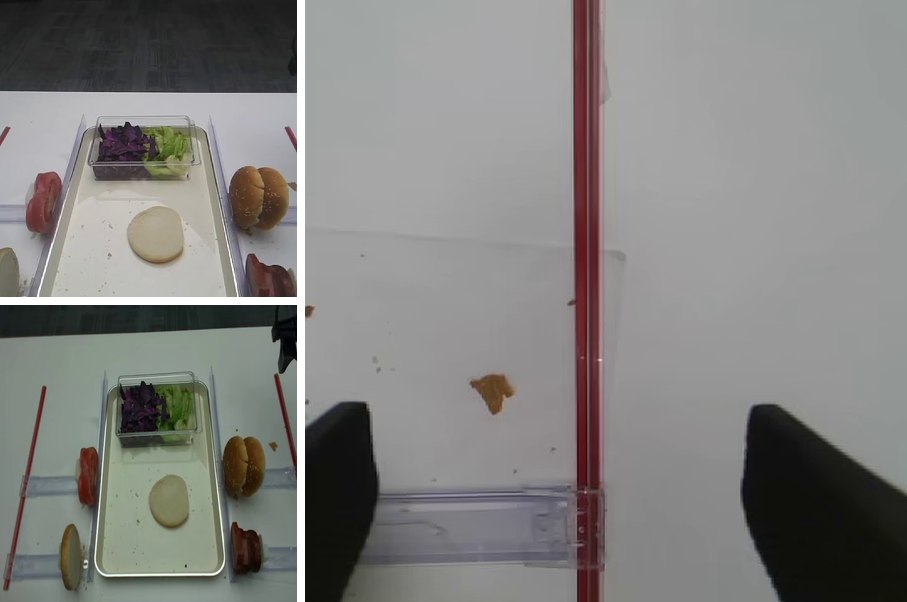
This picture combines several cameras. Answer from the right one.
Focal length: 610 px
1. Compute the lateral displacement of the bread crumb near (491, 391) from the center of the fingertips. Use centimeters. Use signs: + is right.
-2.9
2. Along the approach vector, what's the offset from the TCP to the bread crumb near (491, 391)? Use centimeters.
13.3
